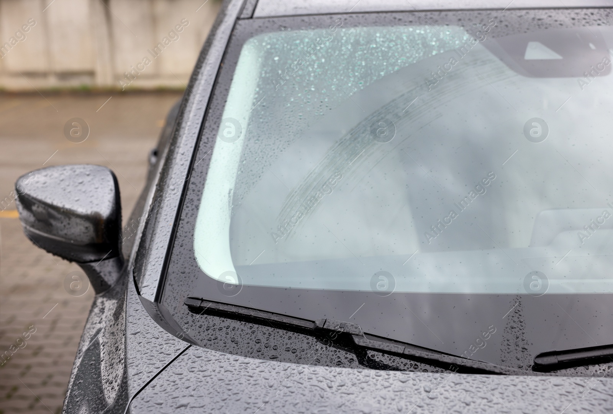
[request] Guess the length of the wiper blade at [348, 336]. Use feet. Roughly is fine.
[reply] 2
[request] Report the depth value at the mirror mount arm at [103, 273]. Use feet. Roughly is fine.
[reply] 6
